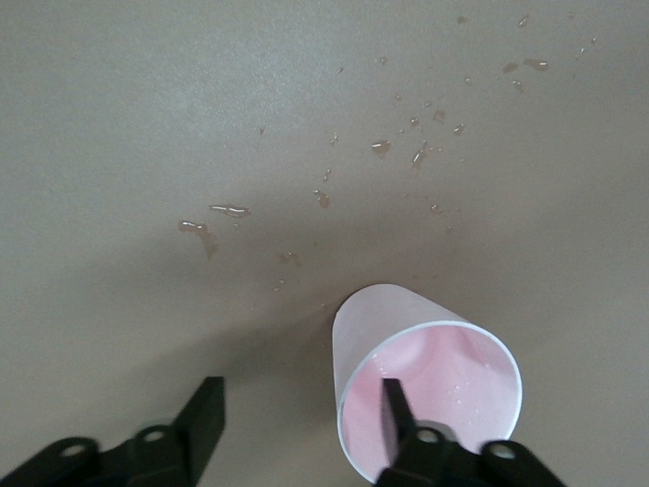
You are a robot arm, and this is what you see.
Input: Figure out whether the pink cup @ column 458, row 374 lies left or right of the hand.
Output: right
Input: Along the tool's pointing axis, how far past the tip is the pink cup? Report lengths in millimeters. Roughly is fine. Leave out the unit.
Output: 29
